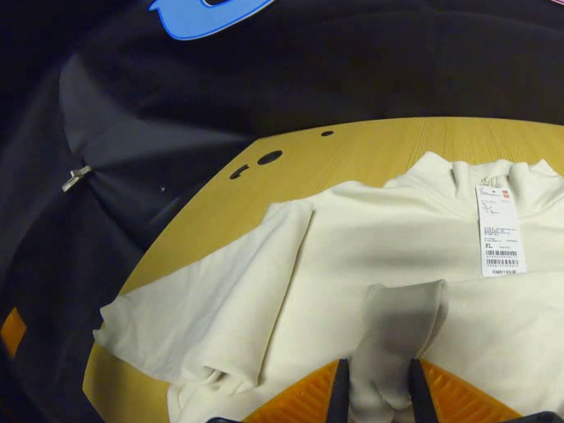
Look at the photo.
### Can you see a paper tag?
Yes.

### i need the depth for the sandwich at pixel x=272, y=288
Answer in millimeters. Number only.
Not visible.

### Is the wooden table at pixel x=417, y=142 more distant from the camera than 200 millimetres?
Yes.

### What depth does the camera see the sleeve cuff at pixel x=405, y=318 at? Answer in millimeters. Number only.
136

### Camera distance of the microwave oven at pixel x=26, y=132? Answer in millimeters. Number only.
Not visible.

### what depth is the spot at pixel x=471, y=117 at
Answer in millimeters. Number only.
379

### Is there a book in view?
No.

